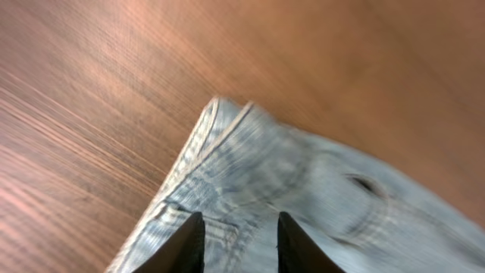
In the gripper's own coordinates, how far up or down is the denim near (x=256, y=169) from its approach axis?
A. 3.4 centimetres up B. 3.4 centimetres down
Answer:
B
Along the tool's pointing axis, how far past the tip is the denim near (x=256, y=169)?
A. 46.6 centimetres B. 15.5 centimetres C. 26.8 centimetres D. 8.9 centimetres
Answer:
D
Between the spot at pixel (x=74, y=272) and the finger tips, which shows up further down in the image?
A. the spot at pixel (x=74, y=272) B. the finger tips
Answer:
A
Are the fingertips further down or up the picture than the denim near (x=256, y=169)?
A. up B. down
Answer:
B
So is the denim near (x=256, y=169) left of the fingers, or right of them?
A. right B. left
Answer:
A
